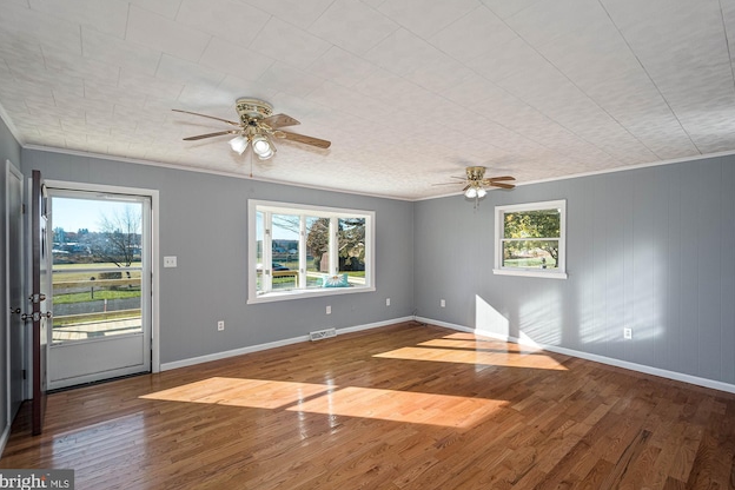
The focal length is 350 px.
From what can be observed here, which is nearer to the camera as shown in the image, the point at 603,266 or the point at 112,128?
the point at 112,128

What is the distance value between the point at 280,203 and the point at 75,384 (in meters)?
3.08

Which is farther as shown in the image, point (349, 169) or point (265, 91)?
point (349, 169)

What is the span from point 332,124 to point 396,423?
8.20ft

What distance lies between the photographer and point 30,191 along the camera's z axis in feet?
11.0

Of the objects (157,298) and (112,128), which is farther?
(157,298)

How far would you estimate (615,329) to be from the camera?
4250mm

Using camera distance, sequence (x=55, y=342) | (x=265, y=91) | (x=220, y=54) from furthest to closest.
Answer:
(x=55, y=342)
(x=265, y=91)
(x=220, y=54)

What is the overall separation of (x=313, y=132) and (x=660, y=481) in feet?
11.3

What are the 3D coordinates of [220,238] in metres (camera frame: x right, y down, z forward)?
(-1.91, -0.08, 4.52)

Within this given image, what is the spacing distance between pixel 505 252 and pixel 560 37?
13.9ft

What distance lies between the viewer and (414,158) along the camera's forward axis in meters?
3.77

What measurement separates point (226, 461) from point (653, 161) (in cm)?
510

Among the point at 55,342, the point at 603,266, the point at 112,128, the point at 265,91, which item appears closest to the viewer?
the point at 265,91

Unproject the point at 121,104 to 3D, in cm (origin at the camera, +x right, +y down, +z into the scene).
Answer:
(-169, -97, 239)

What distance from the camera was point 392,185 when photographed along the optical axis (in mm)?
5363

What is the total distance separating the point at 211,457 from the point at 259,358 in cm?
210

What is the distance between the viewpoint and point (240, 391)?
3.50 meters

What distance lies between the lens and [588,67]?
74.2 inches

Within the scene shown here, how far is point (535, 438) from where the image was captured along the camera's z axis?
2638 millimetres

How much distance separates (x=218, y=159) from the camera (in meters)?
3.89

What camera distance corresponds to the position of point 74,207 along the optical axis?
3.66 metres

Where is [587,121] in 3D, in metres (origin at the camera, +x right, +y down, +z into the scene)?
(1.71, -0.96, 2.68)
